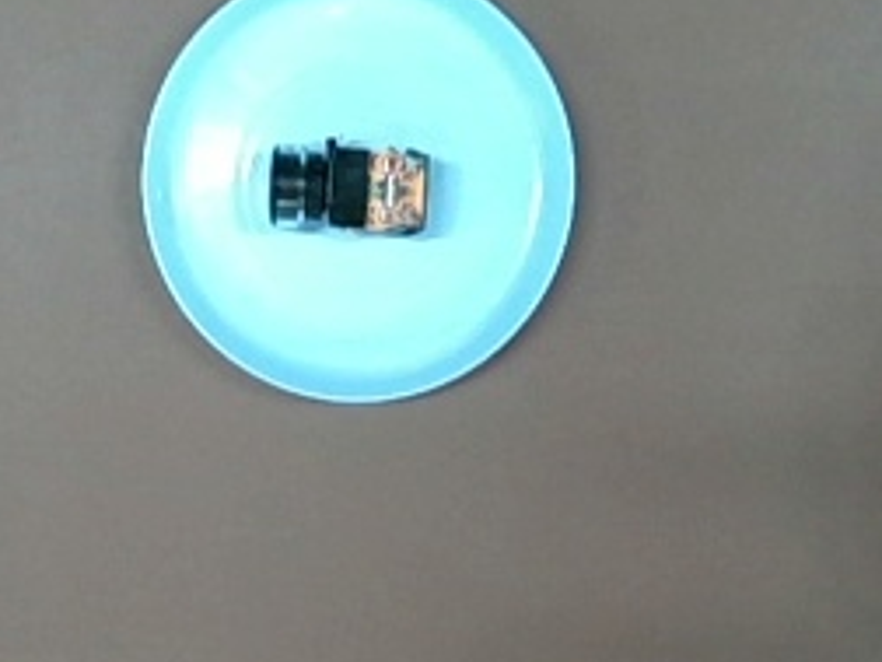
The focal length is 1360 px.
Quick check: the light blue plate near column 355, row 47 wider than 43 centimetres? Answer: no
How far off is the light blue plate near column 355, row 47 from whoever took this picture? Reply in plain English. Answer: The camera is separated from the light blue plate near column 355, row 47 by 22.8 inches.
